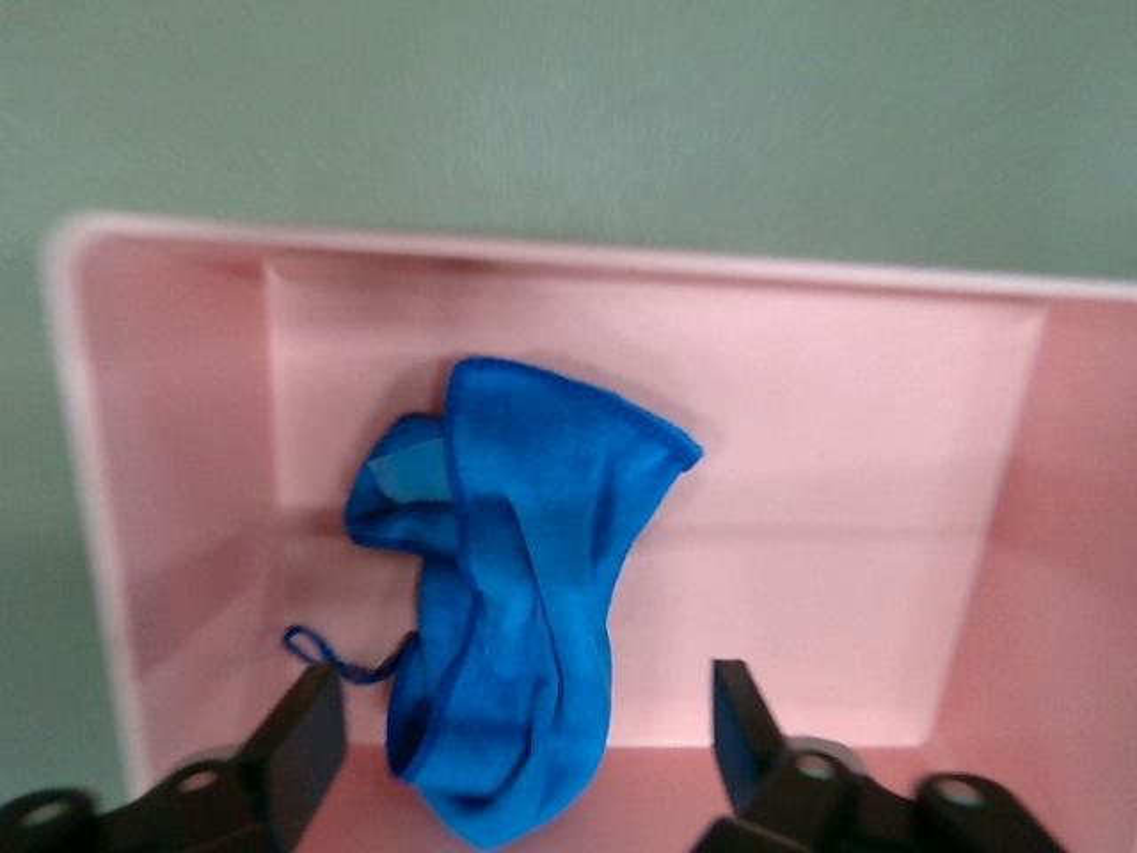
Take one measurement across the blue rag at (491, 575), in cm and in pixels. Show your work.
Real size ≈ 16.6 cm
Endpoints: (421, 791), (557, 375)
Apparent size = sqrt((557 - 421)^2 + (791 - 375)^2) = 438 px
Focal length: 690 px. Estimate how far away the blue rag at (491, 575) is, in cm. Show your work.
Depth = focal length * real size / apparent size = 690 * 16.6 / 438 = 26.2 cm
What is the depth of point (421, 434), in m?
0.26
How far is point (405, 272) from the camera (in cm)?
24.9
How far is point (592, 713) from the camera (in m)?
0.27
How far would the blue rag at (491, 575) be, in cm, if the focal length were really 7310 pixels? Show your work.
Depth = focal length * real size / apparent size = 7310 * 16.6 / 438 = 277.0 cm
